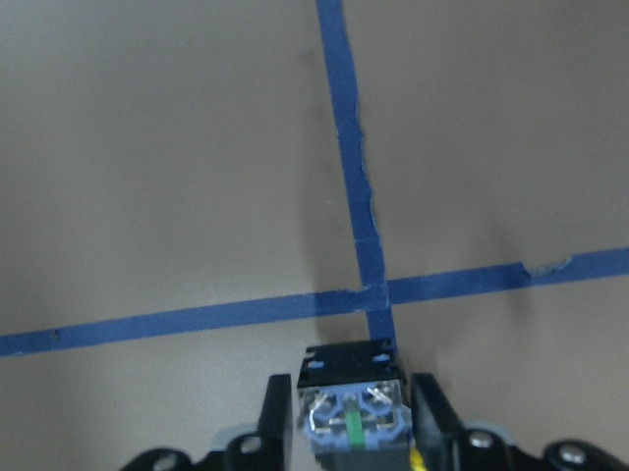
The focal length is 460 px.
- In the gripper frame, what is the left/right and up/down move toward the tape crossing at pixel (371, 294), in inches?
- Aligning the claw with the tape crossing at pixel (371, 294) in gripper coordinates takes 0.4 inches right and 1.3 inches up.
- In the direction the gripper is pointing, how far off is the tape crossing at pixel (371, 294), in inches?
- The tape crossing at pixel (371, 294) is 0.7 inches ahead.
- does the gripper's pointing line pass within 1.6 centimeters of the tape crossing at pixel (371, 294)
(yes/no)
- no
